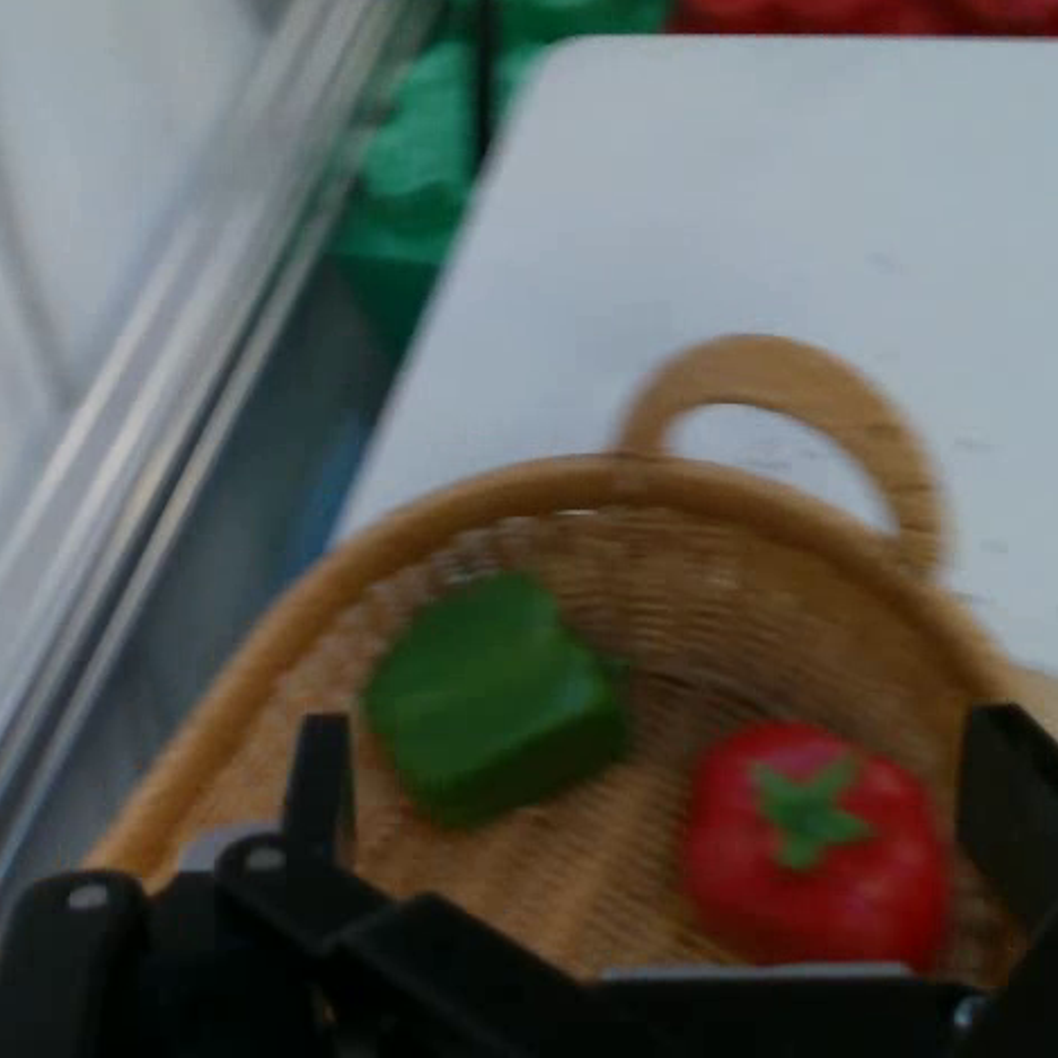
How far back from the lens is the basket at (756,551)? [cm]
43.4 centimeters

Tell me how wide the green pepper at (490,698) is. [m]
0.072 meters

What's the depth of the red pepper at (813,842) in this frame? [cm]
38.1 centimeters

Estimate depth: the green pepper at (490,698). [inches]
16.4 inches

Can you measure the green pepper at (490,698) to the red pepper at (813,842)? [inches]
3.9 inches

